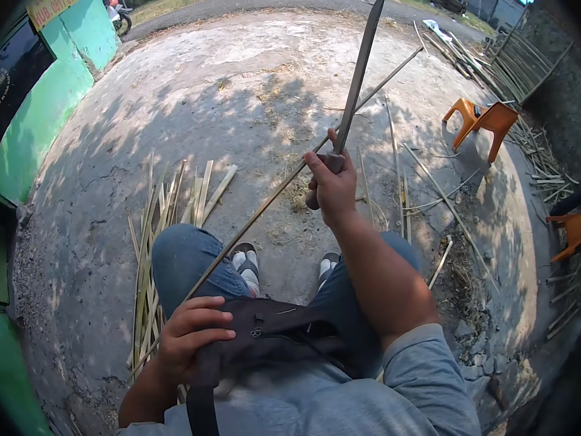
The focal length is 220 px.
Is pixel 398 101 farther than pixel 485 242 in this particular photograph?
Yes

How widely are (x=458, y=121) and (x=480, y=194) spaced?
52.0 cm

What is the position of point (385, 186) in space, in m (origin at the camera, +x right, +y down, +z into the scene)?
(0.410, -0.138, 0.895)

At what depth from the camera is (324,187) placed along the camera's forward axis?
0.336m

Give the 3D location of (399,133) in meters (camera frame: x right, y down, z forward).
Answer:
(0.550, -0.431, 0.977)

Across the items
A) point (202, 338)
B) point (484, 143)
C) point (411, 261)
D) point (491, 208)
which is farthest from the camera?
point (484, 143)

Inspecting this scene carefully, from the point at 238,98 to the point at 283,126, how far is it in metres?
0.357

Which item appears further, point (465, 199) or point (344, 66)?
point (344, 66)

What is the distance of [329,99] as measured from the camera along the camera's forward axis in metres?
1.060

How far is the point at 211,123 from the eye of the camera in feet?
3.321

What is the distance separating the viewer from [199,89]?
1117 mm

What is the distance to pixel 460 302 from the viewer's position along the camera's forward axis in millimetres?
710

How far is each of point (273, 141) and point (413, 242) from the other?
2.434 ft

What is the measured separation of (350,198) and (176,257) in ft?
1.019

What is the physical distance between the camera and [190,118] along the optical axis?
3.340 feet

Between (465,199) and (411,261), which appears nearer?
(411,261)

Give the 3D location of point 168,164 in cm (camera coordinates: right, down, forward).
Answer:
(-55.3, -24.3, 88.5)

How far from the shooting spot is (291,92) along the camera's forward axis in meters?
1.086

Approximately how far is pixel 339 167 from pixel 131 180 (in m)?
0.977

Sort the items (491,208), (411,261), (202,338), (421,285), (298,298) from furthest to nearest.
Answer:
(491,208) > (298,298) > (411,261) > (421,285) > (202,338)

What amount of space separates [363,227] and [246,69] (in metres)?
1.349

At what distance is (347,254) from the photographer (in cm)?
34.9

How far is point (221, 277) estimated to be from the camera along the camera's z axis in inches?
15.76
